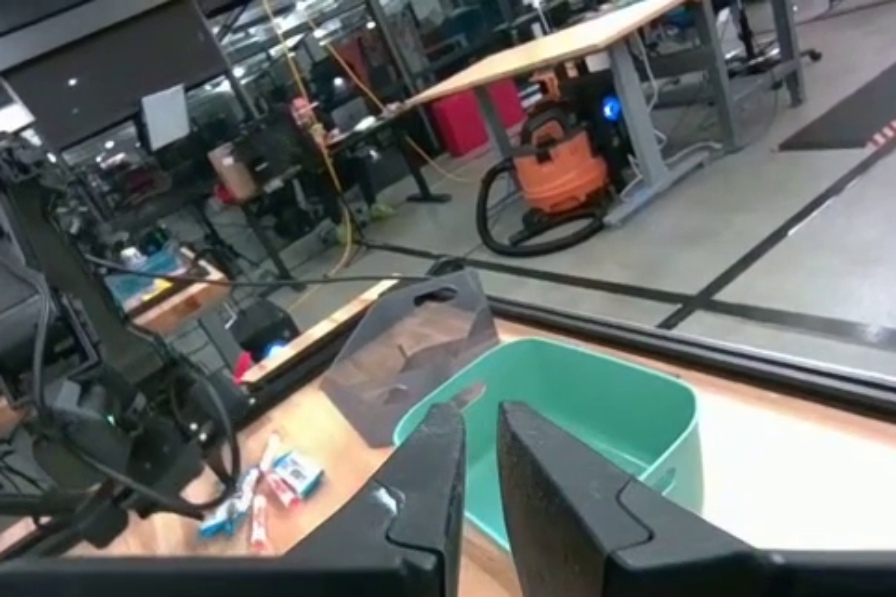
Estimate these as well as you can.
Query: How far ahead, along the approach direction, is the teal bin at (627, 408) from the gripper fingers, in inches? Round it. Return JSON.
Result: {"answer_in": 11}
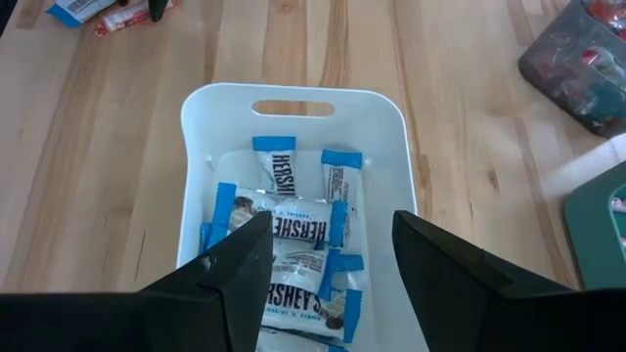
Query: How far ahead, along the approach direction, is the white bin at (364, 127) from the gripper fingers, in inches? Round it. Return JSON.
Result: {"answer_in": 5}
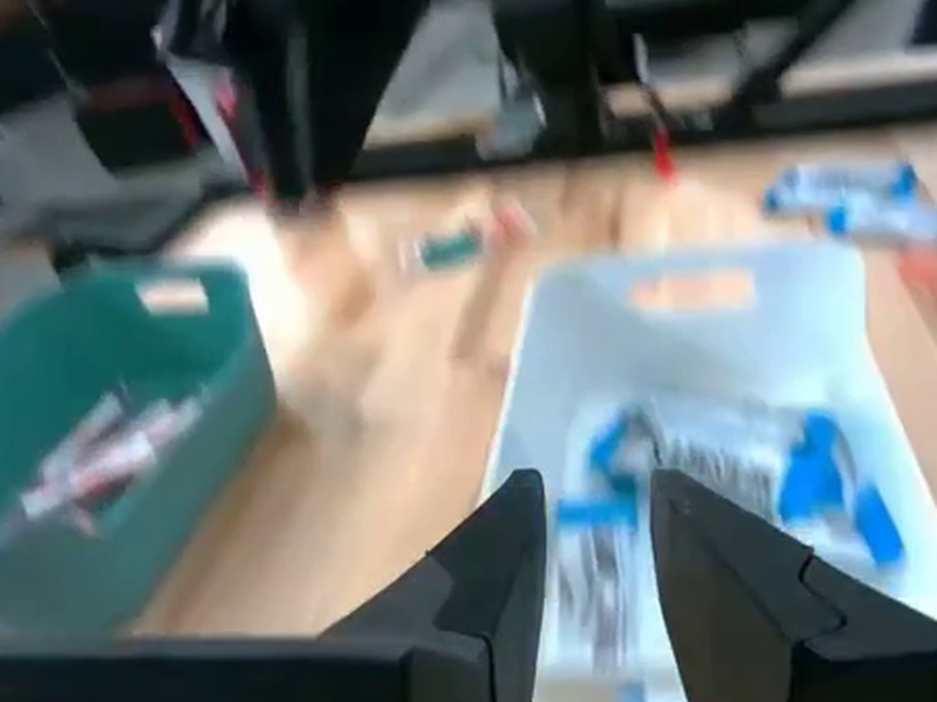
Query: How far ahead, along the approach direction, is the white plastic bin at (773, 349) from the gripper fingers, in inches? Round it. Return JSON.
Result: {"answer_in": 8}
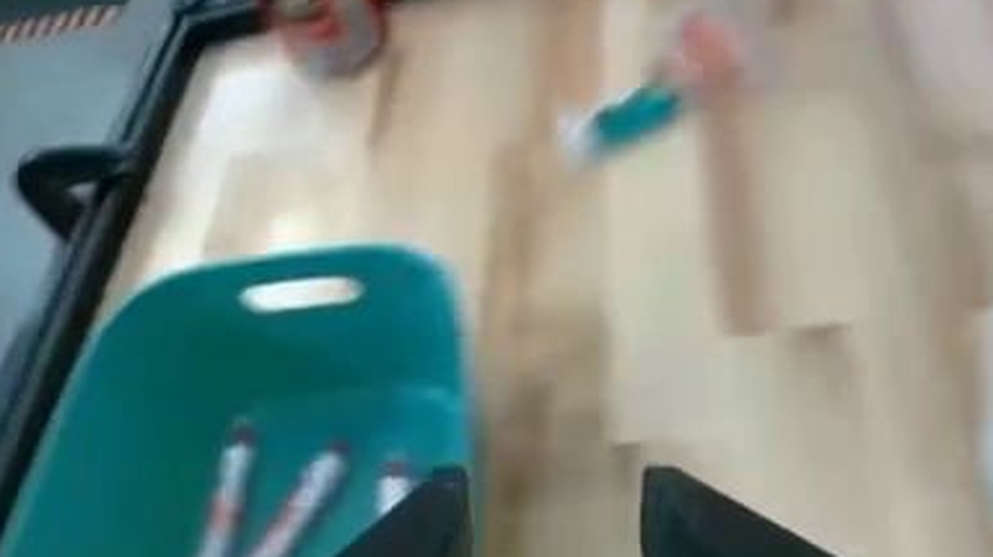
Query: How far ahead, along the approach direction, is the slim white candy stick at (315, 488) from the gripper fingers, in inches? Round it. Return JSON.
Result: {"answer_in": 8}
